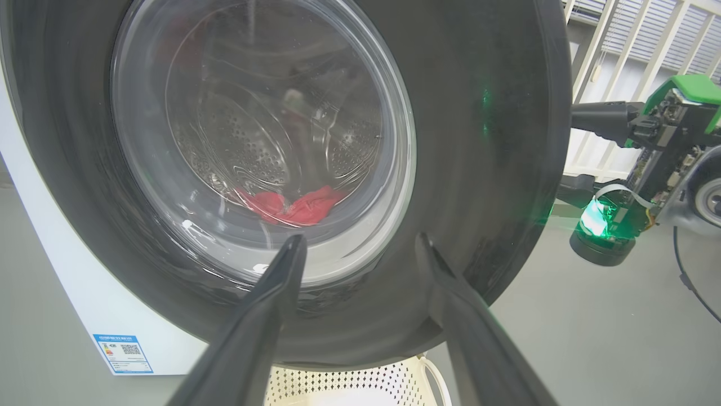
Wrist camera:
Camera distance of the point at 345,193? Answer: Roughly 40 centimeters.
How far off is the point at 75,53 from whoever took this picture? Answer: It's roughly 23 centimeters from the lens.
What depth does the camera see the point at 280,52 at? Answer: Looks like 30 centimeters.
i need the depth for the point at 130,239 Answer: I'd estimate 32 centimeters.
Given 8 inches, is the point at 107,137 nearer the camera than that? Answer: no
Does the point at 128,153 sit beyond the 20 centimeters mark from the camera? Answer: yes
